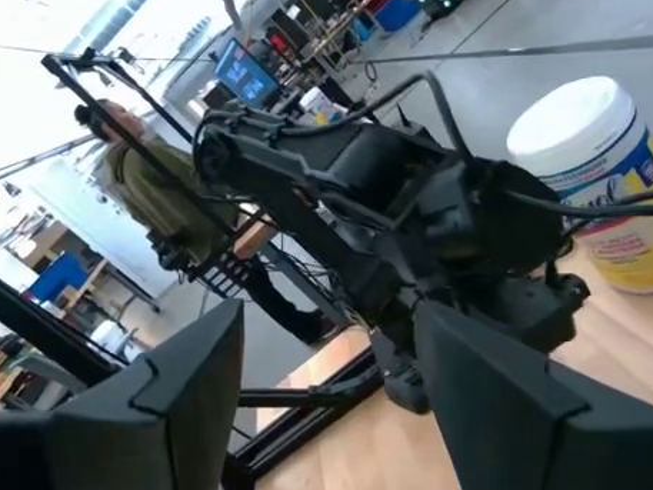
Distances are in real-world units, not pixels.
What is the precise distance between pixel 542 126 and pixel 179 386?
18.77 inches

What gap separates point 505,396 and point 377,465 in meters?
0.576

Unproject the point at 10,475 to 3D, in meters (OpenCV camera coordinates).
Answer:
(-0.023, 0.017, 0.032)

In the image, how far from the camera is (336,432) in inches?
27.00

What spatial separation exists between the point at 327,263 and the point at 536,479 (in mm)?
548

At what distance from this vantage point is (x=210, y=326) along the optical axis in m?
0.086

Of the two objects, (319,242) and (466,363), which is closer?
(466,363)

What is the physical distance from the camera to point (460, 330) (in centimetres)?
8.8

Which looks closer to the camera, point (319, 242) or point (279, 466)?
point (319, 242)

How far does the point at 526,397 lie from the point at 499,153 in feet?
9.225

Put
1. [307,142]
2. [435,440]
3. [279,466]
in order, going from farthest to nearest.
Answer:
[279,466] → [435,440] → [307,142]

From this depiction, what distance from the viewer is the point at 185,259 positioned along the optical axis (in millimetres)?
1974

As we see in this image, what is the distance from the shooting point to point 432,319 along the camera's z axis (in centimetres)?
9.8

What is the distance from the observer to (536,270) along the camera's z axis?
0.329 metres

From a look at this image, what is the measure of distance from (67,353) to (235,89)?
2913 millimetres

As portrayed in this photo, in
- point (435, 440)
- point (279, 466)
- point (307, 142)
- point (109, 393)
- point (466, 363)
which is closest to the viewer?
point (109, 393)

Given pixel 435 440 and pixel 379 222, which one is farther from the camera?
pixel 435 440

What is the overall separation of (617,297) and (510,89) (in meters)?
3.012

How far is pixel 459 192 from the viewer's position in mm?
306

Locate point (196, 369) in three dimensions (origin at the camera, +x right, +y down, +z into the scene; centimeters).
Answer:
(-2.0, 1.9, 6.9)

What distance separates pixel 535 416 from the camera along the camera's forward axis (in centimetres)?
6.5

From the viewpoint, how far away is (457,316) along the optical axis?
0.097 metres

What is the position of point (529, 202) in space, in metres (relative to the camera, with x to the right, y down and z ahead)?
(0.127, -0.027, 0.300)
